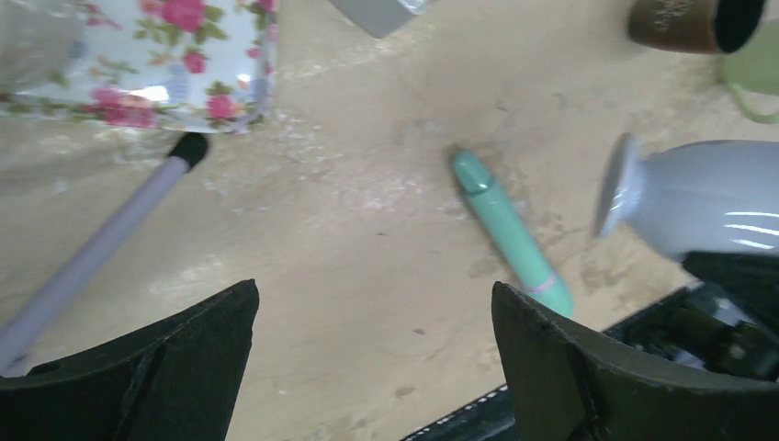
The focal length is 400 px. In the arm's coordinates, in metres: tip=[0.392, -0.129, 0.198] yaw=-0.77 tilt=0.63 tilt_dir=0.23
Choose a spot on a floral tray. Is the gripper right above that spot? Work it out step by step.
Floral tray: pixel (171, 69)
Going straight down, the gripper lands at: (295, 184)
Offset right in the image ~ -0.075 m
Offset up in the image ~ 0.083 m
Image right, in the arm's axes = (cos(yaw), sin(yaw)) = (cos(-0.77), sin(-0.77)) = (0.718, -0.696)
Image up, in the arm's axes = (-sin(yaw), cos(yaw)) = (0.696, 0.718)
Move = offset right * image right + offset up * image up = -0.075 * (0.718, -0.696) + 0.083 * (0.696, 0.718) = (0.004, 0.112) m
Goal = tip + move = (0.392, -0.129) + (0.004, 0.112) = (0.396, -0.017) m
Length of the move = sqrt(0.004**2 + 0.112**2) = 0.112 m
Lined up (within 0.02 m)? 0.112 >= 0.02, so no
